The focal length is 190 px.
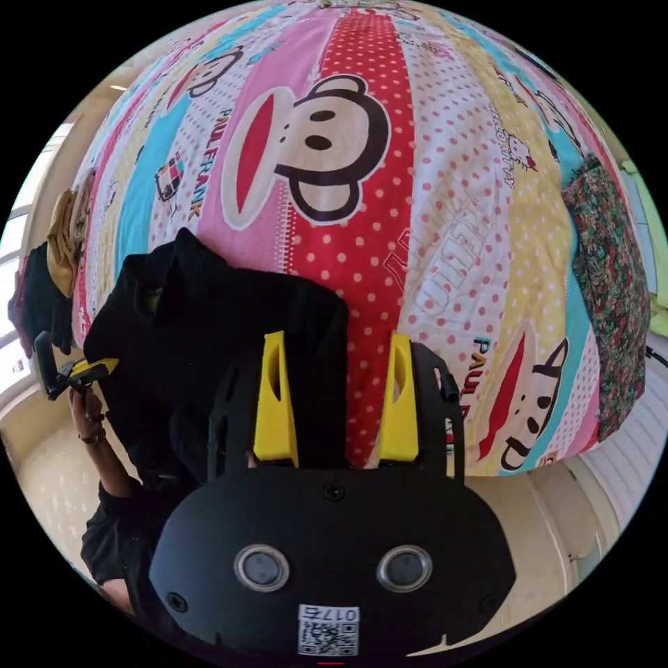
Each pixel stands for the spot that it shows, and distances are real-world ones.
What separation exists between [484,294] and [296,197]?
18.5cm

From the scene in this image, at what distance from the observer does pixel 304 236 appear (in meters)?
0.145

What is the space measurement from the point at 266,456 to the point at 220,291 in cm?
15.5

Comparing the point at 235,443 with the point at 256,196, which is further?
the point at 256,196

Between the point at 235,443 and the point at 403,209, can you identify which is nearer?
the point at 235,443

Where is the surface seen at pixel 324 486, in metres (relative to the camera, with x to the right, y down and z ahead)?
(-0.003, 0.040, 0.045)

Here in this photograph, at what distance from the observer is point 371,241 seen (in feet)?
0.464

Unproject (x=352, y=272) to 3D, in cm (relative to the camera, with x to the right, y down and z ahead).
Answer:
(1.3, -5.4, 14.8)

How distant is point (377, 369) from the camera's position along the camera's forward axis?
0.166 meters

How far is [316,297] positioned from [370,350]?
6.3cm

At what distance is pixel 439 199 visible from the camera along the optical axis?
125 millimetres

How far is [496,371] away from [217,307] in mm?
283

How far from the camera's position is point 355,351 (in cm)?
16.3

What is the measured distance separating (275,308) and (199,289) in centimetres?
8.4

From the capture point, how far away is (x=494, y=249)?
0.424 feet

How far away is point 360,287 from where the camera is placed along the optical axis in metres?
0.150

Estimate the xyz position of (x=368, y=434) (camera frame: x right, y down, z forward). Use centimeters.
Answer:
(3.4, 9.6, 18.4)

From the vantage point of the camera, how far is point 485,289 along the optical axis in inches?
5.53

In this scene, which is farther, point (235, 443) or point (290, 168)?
point (290, 168)

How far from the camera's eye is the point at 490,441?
0.567 feet
